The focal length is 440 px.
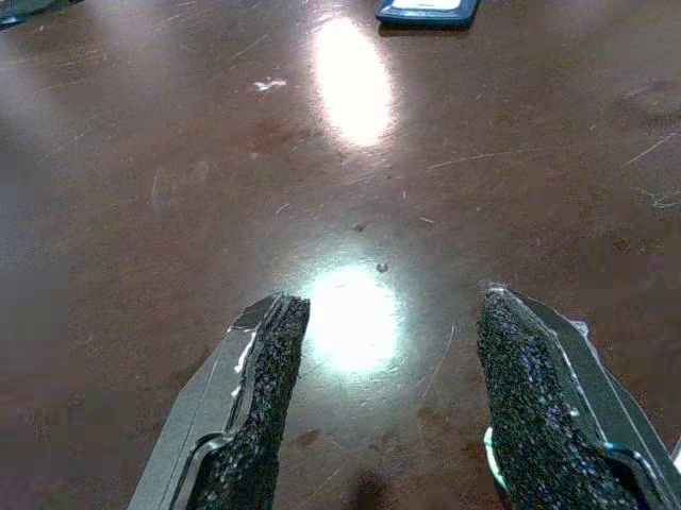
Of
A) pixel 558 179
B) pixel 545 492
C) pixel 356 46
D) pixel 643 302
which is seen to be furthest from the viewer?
pixel 356 46

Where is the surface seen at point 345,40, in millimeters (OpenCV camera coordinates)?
(1, -162, 328)

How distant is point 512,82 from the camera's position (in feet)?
0.837

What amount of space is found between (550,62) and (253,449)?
27.7 centimetres

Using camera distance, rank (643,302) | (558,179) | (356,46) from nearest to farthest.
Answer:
(643,302), (558,179), (356,46)

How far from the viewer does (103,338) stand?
0.660 ft

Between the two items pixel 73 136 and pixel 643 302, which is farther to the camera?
pixel 73 136

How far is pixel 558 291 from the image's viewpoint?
0.178m

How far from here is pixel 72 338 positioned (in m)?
0.205

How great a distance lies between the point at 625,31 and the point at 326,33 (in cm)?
20.5

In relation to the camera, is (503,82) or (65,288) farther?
(503,82)

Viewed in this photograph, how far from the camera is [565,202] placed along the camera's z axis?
0.204 m

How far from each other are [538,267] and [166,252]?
182 millimetres

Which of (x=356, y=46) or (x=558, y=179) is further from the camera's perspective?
(x=356, y=46)

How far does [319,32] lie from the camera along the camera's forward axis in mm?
346

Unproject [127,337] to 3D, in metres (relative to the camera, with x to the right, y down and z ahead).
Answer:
(-0.100, 0.038, 0.199)

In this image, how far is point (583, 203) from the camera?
20.2 cm

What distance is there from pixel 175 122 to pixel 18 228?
0.395ft

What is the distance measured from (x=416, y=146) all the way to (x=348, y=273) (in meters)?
0.089

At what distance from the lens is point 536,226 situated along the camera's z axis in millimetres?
198

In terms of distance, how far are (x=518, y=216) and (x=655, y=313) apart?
0.220 ft

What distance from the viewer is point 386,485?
0.147 meters

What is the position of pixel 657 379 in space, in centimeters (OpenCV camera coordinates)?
(11.1, 4.4, 15.2)
